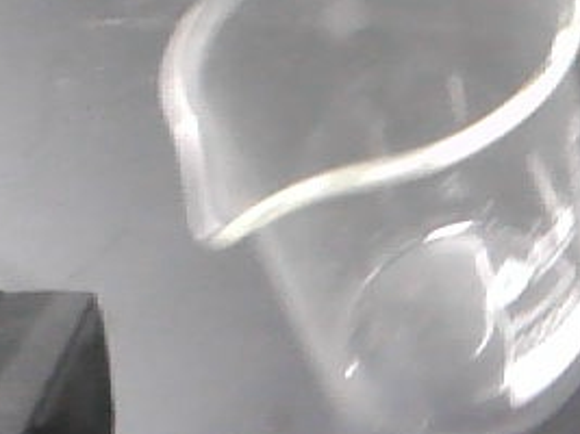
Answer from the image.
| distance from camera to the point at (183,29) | 27 centimetres |
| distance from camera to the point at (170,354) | 21 centimetres |
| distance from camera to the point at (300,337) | 20 centimetres |
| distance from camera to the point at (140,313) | 21 centimetres |
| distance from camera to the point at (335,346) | 19 centimetres |
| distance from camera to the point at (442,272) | 20 centimetres |
